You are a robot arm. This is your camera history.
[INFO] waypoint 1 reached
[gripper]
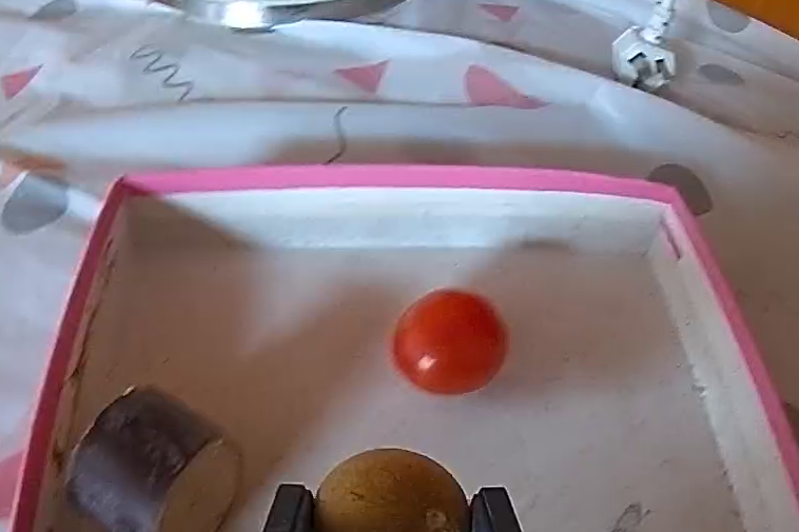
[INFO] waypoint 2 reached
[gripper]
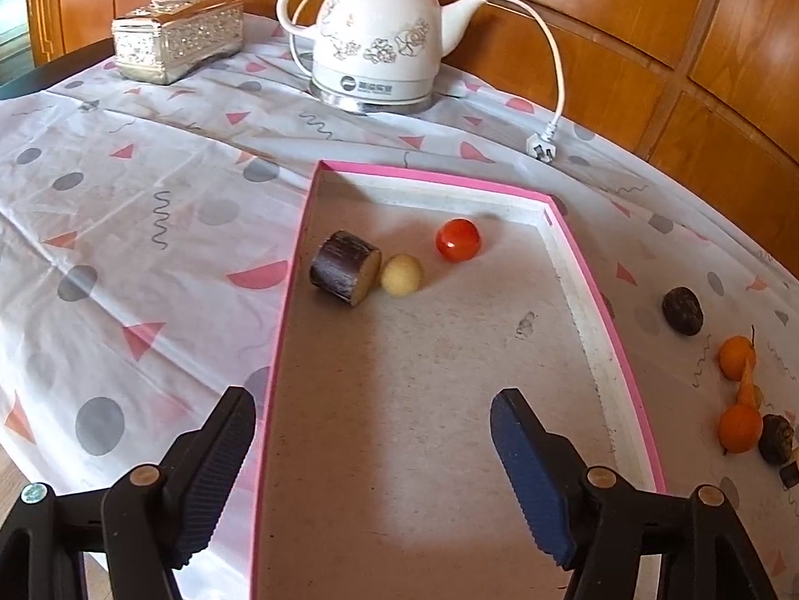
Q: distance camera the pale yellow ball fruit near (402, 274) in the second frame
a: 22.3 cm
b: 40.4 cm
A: a
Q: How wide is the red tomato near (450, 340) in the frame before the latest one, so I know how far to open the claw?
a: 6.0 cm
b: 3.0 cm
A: b
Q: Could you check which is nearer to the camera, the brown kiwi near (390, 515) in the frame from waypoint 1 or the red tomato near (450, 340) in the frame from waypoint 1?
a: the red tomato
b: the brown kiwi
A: b
